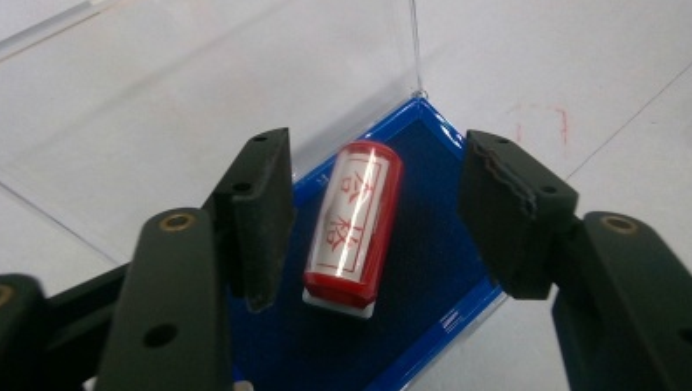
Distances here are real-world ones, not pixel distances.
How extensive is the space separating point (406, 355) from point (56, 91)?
0.654 ft

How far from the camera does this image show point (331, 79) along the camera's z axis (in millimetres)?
190

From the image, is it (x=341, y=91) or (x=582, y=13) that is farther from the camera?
(x=582, y=13)

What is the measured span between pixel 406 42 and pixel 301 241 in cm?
12.1

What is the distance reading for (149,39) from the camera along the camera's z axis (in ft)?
0.64

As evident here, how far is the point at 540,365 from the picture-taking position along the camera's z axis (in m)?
0.14

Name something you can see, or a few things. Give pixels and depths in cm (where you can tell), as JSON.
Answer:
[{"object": "red cylindrical stamp", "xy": [353, 224]}, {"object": "shallow blue case", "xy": [435, 248], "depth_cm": 14.5}]

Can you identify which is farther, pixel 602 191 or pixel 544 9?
pixel 544 9

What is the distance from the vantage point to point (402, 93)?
7.39 inches

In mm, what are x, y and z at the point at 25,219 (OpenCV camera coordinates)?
(-136, 10, 161)

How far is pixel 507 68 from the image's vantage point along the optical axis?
19.3 cm

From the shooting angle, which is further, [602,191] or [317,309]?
[602,191]

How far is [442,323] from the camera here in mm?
134

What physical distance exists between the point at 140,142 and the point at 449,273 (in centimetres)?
14.7

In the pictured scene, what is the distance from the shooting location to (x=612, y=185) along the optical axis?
171 mm

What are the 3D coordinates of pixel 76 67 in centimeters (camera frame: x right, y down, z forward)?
(-13.4, -6.4, 18.9)

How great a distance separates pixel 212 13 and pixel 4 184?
0.13m

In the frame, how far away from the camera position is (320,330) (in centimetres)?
13.4
